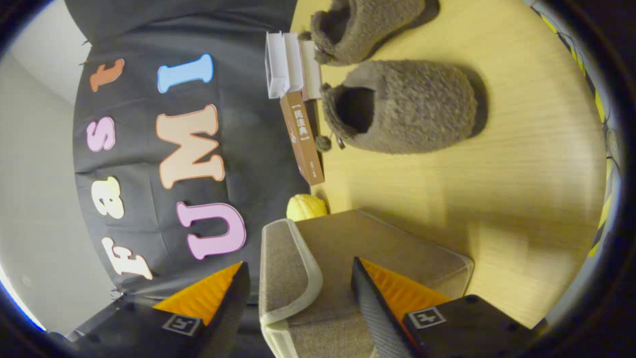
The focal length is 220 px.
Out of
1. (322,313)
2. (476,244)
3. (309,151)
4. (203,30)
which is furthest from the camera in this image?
(203,30)

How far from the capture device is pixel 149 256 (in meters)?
0.88

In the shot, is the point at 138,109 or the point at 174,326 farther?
the point at 138,109

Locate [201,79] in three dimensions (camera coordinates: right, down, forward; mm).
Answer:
(-523, -528, 819)

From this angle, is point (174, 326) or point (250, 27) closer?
point (174, 326)

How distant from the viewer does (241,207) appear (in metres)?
0.95

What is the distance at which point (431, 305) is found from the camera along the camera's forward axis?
7.8cm

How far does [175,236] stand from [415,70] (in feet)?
3.82

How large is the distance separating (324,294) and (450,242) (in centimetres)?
12.0

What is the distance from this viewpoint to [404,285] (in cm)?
10.2

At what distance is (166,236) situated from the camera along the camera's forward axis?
890mm

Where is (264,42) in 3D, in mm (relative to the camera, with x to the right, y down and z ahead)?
(-236, -737, 837)

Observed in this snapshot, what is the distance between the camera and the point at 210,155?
886 mm

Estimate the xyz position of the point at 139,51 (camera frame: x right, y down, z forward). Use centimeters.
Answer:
(-94.3, -80.6, 69.7)

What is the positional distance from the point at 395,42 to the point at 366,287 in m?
0.25

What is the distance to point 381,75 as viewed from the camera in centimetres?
10.2

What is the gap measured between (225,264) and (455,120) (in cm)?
115.3

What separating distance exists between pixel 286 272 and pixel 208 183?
0.87 m

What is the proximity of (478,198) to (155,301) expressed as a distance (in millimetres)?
1495

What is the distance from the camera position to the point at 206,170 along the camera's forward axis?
892 mm

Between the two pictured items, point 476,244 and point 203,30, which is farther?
point 203,30

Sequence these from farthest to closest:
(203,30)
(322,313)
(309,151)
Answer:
(203,30) > (309,151) > (322,313)

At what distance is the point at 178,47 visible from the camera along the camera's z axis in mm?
754
